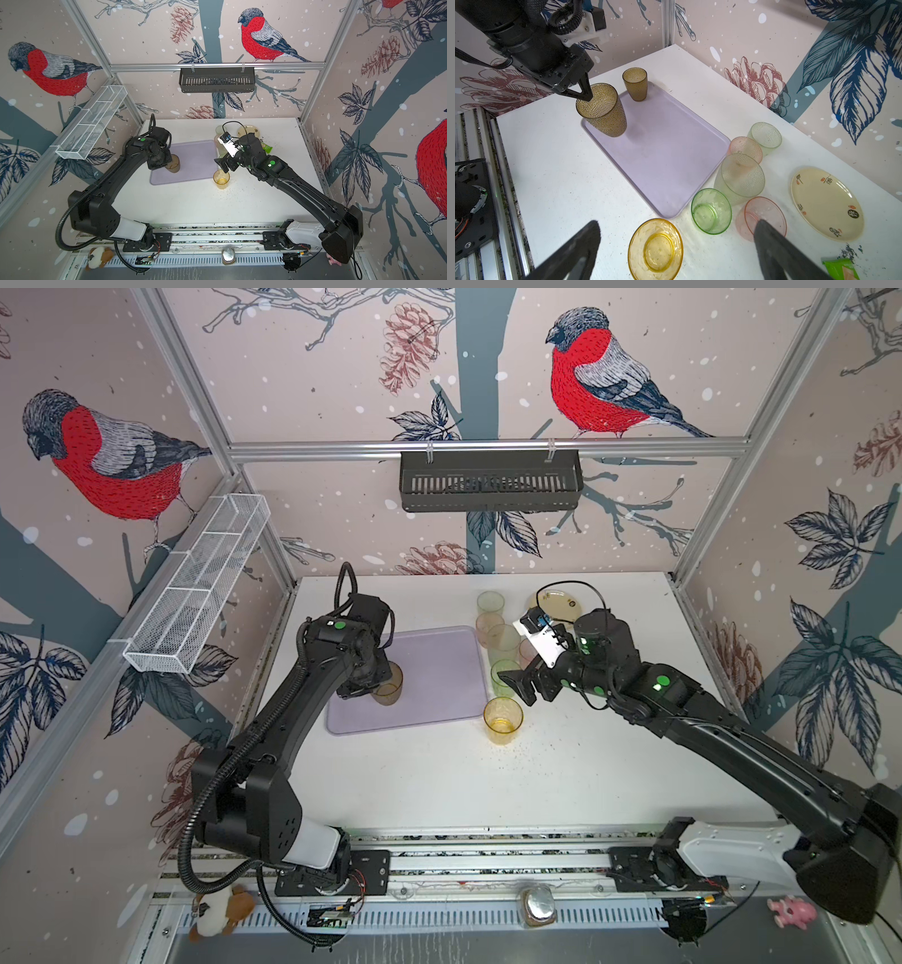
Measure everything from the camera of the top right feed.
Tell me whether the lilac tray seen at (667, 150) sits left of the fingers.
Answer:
Yes.
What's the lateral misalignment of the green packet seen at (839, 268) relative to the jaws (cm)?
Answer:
Right by 30.6 cm.
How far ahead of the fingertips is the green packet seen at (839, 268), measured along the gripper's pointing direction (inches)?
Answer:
3.7 in.
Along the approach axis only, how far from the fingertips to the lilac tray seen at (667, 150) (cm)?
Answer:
30.9 cm.
